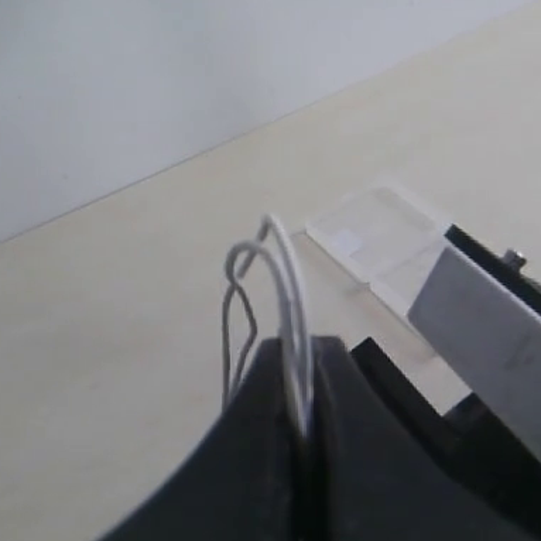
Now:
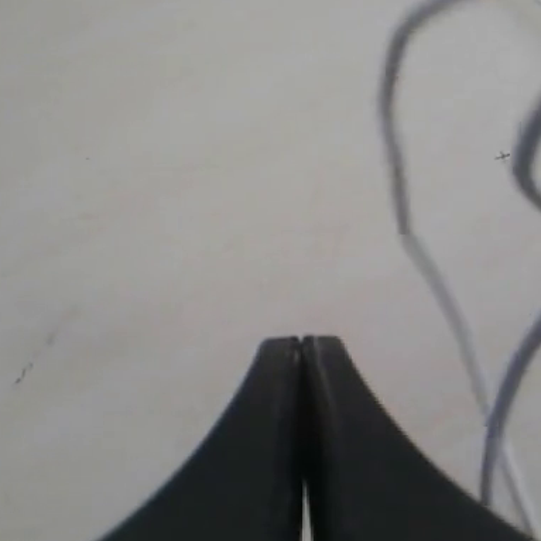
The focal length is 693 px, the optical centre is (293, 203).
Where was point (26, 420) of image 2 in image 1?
out of view
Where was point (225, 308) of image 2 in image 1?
out of view
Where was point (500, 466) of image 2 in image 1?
out of view
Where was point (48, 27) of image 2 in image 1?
out of view
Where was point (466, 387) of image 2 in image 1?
out of view
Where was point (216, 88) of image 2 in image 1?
[116, 386]
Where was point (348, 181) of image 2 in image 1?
hidden
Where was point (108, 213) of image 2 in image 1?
[7, 521]
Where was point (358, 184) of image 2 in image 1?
hidden
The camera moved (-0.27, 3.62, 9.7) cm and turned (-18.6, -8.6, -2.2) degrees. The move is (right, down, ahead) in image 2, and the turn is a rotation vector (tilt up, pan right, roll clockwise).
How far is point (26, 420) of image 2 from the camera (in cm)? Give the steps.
Same point in image 1: out of view, so can't triangulate
Estimated depth ≈ 39.8 cm
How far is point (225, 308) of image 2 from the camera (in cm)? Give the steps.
Same point in image 1: out of view, so can't triangulate
Estimated depth ≈ 41.3 cm
